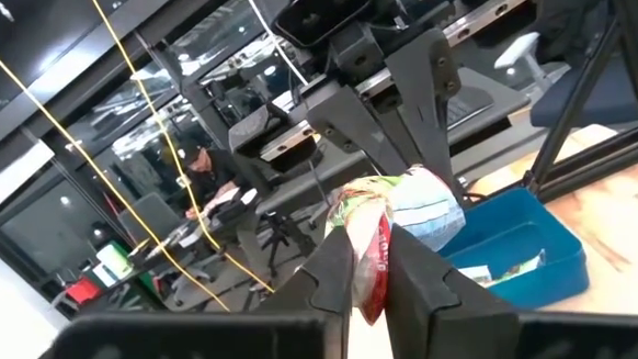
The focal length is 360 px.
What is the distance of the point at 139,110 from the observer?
12.200 feet

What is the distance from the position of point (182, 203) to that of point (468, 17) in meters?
4.172

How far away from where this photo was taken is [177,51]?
3.608 m

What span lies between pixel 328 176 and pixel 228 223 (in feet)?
4.356

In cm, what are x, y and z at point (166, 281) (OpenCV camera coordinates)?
(-181.6, 121.1, 418.8)

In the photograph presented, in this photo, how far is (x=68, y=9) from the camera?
10.855 ft

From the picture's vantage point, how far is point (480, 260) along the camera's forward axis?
579mm

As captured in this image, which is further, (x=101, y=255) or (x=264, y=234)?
(x=264, y=234)

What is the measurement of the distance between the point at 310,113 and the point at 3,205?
5495 millimetres

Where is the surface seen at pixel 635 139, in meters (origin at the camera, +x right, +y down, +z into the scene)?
(0.540, -0.067, 0.597)

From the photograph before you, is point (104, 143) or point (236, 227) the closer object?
point (236, 227)

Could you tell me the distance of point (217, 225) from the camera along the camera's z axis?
217.8 cm

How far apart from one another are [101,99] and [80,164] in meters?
0.810

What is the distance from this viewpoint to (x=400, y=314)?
82mm

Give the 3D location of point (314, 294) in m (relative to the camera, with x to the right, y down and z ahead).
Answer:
(-0.001, 0.021, 0.065)

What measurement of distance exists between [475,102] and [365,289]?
1.035 metres

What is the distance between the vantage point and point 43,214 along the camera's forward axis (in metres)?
4.098

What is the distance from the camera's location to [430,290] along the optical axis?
67 millimetres

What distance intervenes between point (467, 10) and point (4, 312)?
585.0 cm

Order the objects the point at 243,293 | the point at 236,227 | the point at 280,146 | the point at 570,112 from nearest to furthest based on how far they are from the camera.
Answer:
the point at 280,146
the point at 570,112
the point at 236,227
the point at 243,293

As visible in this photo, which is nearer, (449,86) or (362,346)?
(449,86)

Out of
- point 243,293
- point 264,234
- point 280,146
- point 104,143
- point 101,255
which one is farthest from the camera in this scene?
point 104,143

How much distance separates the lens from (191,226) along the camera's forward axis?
2.346 meters
